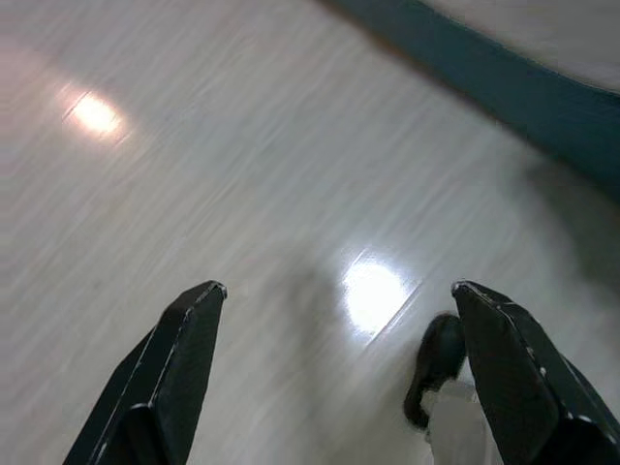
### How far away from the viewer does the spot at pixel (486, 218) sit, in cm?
Depth: 66.3cm.

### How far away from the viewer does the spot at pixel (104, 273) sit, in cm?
Depth: 73.7cm.

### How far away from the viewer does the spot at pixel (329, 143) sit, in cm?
Depth: 71.2cm.

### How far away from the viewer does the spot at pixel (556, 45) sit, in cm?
Depth: 41.4cm.

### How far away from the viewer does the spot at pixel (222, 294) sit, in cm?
Depth: 11.7cm.

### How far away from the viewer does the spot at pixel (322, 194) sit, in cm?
Depth: 69.7cm.

